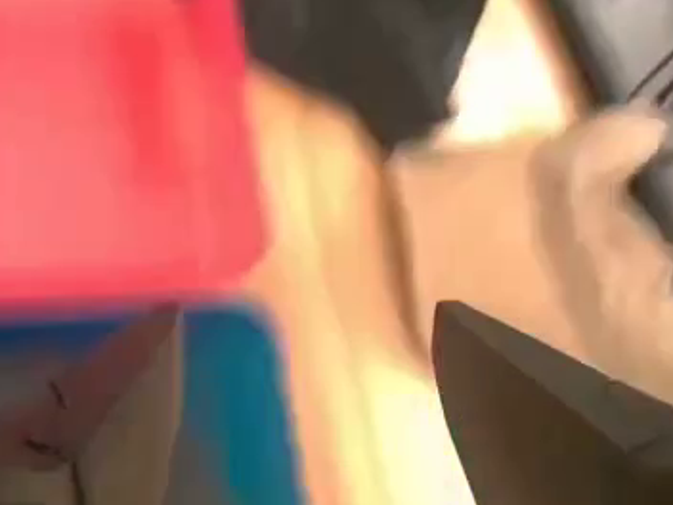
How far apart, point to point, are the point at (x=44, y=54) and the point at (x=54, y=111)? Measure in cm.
4 centimeters
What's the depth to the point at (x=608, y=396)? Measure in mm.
76 millimeters
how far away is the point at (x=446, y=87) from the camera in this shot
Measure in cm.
34 centimeters
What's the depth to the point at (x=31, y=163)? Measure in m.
0.28 meters
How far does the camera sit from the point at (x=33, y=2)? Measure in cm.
30 centimeters
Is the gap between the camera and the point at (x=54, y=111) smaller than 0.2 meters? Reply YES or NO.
NO
